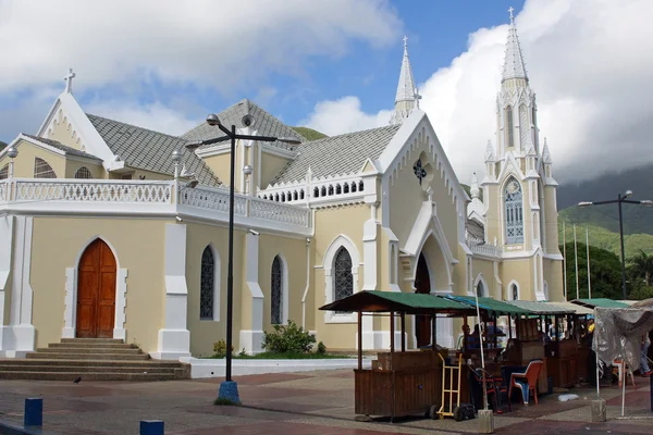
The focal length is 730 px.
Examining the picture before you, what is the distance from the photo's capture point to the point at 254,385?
20094mm

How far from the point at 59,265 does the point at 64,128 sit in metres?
8.34

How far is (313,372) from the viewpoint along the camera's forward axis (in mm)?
23734

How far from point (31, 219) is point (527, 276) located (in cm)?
3486

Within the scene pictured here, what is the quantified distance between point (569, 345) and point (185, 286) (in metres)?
11.7

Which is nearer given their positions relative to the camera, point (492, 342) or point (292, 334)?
point (492, 342)

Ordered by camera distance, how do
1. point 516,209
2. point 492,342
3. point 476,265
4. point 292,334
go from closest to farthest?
point 492,342 → point 292,334 → point 476,265 → point 516,209

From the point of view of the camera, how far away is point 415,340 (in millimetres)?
30422

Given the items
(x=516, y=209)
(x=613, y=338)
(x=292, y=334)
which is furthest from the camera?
(x=516, y=209)

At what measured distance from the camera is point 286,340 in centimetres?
2595

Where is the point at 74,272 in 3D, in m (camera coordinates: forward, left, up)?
(23.06, 7.98, -1.74)

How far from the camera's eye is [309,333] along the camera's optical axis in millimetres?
28766

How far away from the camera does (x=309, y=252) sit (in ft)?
97.5

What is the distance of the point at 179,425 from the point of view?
1260 cm

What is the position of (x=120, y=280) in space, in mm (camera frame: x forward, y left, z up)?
(23109, 6547, -1986)

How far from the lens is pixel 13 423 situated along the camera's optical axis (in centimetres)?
1206

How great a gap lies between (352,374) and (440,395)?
8784 mm

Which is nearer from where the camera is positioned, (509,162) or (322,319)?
(322,319)

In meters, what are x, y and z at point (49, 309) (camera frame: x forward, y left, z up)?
(22.72, 8.64, -2.87)

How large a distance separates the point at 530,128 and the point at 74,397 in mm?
45462

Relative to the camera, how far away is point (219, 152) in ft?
108

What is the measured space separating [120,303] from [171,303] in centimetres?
165

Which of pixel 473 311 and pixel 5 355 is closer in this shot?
pixel 473 311
